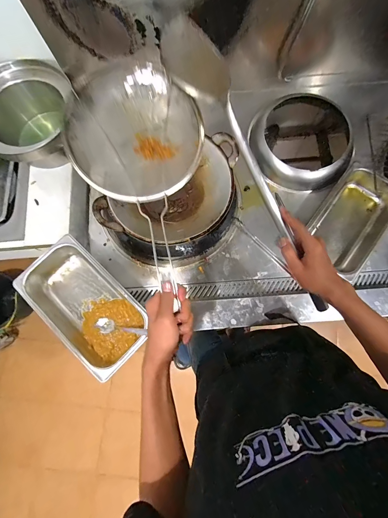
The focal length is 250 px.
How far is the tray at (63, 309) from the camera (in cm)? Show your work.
Edges: (36, 259), (132, 355)
Real size ≈ 33.8 cm
Size in the image = √((132 - 36)² + (355 - 259)²) = 136 px
Distance = focal length · real size / size in the image = 250 · 33.8 / 136 = 62.1 cm
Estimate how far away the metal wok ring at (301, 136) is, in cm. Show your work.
Edges: (248, 142), (353, 142)
Real size ≈ 32.3 cm
Size in the image = 353 - 248 = 105 px
Distance = focal length · real size / size in the image = 250 · 32.3 / 105 = 76.9 cm
